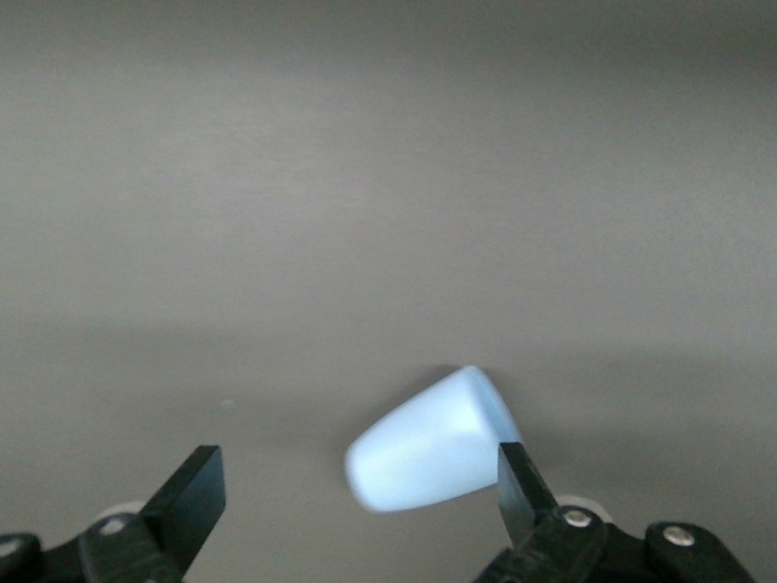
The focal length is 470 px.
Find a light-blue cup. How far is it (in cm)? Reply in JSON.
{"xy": [431, 456], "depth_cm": 32.1}
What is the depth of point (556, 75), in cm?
33.3
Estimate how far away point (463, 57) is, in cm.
34.1
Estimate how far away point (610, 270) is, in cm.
34.0
